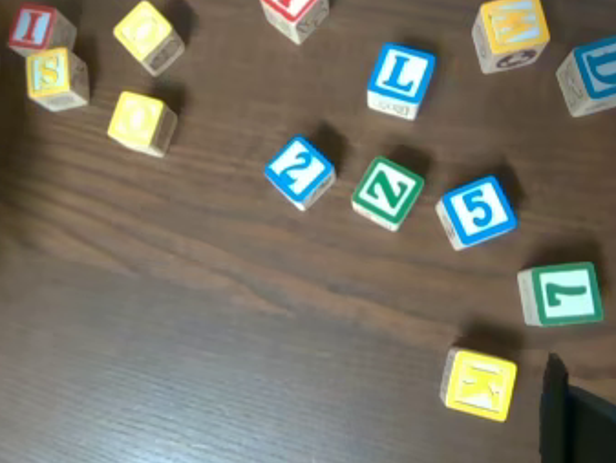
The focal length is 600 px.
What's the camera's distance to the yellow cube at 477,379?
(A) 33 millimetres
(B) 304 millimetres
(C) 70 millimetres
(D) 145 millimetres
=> (B) 304 millimetres
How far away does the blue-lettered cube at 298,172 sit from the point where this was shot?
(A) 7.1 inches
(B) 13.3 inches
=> (B) 13.3 inches
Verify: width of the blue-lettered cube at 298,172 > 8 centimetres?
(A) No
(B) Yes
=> (A) No
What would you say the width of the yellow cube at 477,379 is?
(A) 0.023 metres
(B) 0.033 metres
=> (B) 0.033 metres
